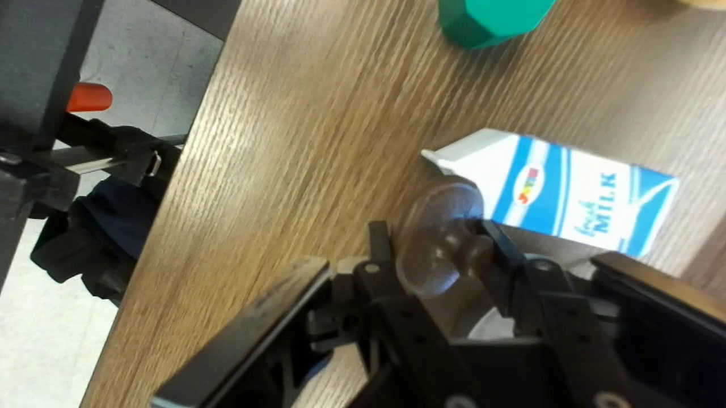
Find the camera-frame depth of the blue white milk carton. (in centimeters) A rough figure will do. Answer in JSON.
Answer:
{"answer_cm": 18}
